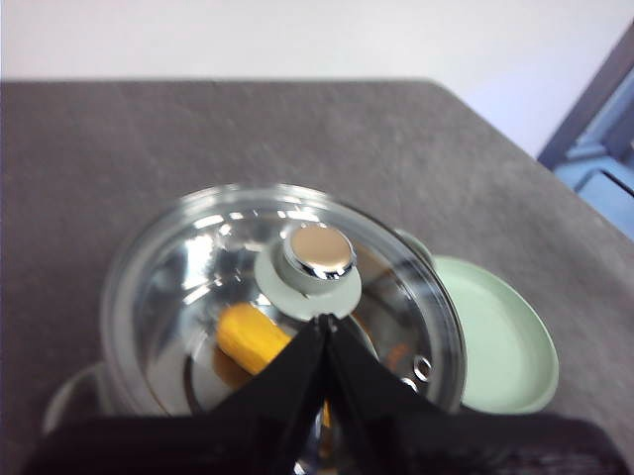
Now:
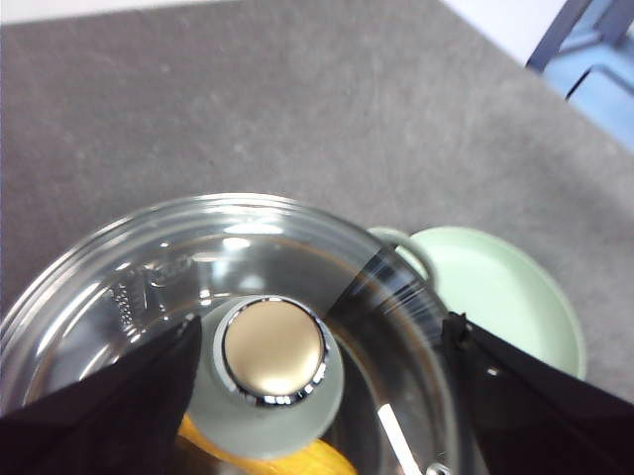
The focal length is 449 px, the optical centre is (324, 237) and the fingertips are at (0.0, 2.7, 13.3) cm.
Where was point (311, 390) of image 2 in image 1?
[342, 275]
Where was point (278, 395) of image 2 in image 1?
[322, 271]
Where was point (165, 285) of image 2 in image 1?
[228, 253]
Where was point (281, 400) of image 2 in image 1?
[323, 275]
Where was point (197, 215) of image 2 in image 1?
[259, 197]
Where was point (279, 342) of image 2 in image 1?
[323, 247]
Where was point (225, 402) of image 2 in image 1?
[283, 285]
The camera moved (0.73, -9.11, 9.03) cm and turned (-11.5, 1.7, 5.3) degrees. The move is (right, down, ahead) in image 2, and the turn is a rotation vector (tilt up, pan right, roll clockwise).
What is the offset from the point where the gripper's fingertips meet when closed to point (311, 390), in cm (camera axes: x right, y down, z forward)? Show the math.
In image 1: (342, 275)
Lens distortion: small
Without the rotation = (342, 275) rotated by (11.5, -1.7, -5.3) degrees = (328, 183)
Parallax in y = 183 − 390 = -207 px
Pixels from centre = 183 − 237 = -54 px
Depth = (focal length × move down − pixels from centre × move ahead) / parallax = (449 × (-9.11) − (-54) × 9.03) / (-207) = (-4090.39 − (-487.62)) / (-207) = -3602.77 / (-207) = 17.4 cm
Right of the camera = (x − centre x) × depth / focal length = (311 − 324) × 17.4 / 449 = -0.5 cm
Down from the camera = (y − centre y) × depth / focal length = (390 − 237) × 17.4 / 449 = 5.9 cm
From the fingertips = (right, down, depth) − fingertips = (-0.5, 5.9, 17.4) − (0.0, 2.7, 13.3) = (-0.5, 3.2, 4.1) cm
Would closing now pinch that exact spot? no
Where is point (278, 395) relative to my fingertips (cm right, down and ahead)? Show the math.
In image 1: (322, 271)
Lens distortion: small
Without the rotation = (322, 271) rotated by (11.5, -1.7, -5.3) degrees = (308, 181)
Parallax in y = 181 − 395 = -214 px
Pixels from centre = 181 − 237 = -56 px
Depth = (focal length × move down − pixels from centre × move ahead) / parallax = (449 × (-9.11) − (-56) × 9.03) / (-214) = (-4090.39 − (-505.68)) / (-214) = -3584.71 / (-214) = 16.8 cm
Right of the camera = (x − centre x) × depth / focal length = (278 − 324) × 16.8 / 449 = -1.7 cm
Down from the camera = (y − centre y) × depth / focal length = (395 − 237) × 16.8 / 449 = 5.9 cm
From the fingertips = (right, down, depth) − fingertips = (-1.7, 5.9, 16.8) − (0.0, 2.7, 13.3) = (-1.7, 3.2, 3.5) cm
Would closing now pinch that exact spot? no
